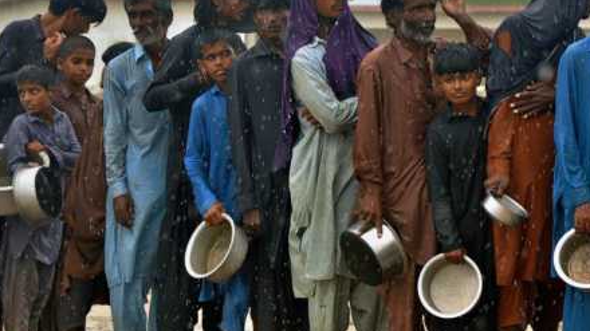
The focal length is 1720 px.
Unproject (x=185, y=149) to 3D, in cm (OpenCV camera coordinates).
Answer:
(-61, -9, 964)

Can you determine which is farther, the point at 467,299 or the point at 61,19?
the point at 61,19

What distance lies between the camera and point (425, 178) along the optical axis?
8456 millimetres

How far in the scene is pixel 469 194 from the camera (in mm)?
8326

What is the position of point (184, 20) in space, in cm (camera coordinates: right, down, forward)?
(-290, -380, 4517)

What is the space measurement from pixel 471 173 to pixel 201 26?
211 cm

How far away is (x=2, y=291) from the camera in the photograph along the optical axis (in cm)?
1070

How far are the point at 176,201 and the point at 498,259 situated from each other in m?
2.23

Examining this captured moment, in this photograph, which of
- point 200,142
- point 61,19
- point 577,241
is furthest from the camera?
point 61,19

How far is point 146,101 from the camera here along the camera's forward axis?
9.63 meters

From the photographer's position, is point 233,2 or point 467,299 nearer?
point 467,299

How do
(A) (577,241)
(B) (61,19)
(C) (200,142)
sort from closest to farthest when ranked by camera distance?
(A) (577,241), (C) (200,142), (B) (61,19)

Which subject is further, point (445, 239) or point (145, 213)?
point (145, 213)

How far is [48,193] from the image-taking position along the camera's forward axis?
10340 millimetres

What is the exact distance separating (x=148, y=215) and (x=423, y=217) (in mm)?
2043

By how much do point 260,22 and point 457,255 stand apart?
1.88 m

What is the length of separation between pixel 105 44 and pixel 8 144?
3651 cm

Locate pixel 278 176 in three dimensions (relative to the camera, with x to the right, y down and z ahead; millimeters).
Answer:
(-89, 57, 9137)

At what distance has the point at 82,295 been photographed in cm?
1032

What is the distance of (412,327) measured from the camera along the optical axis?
27.7 ft

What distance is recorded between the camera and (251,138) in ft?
30.4

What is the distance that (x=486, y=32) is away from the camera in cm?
883

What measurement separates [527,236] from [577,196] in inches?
18.3
